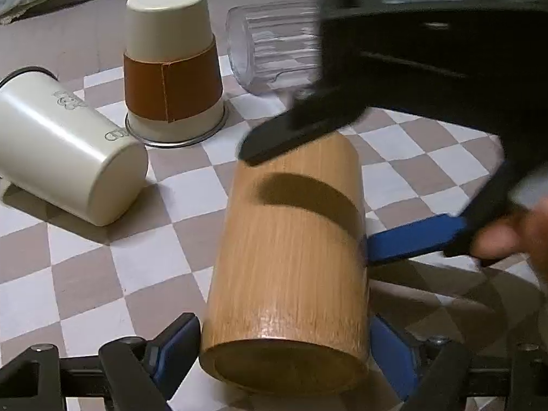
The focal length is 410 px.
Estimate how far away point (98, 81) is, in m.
0.34
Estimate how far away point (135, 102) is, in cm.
27.0
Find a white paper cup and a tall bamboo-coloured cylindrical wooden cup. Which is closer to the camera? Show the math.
White paper cup: at (37, 137), depth ≈ 20.3 cm
Tall bamboo-coloured cylindrical wooden cup: at (285, 327), depth ≈ 12.7 cm
Depths: 12.7 < 20.3
Answer: tall bamboo-coloured cylindrical wooden cup
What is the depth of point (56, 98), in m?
0.21
